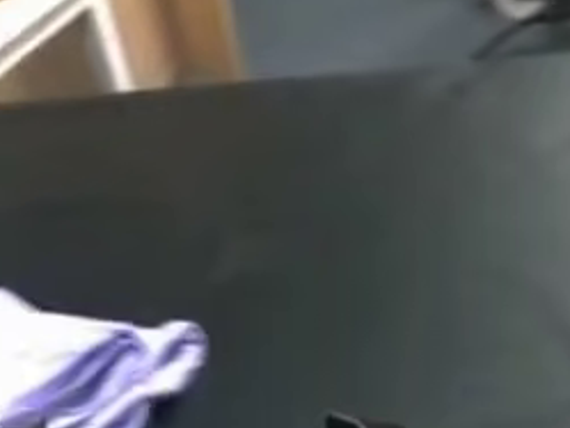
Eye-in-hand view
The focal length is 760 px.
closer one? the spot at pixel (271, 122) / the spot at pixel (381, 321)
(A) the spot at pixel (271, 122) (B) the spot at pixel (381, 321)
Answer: B
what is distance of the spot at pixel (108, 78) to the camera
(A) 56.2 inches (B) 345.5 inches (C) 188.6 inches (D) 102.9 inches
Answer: A
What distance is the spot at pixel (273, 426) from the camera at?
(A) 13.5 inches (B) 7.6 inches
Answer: A
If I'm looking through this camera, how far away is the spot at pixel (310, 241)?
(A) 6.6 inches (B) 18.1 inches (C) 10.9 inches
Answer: B
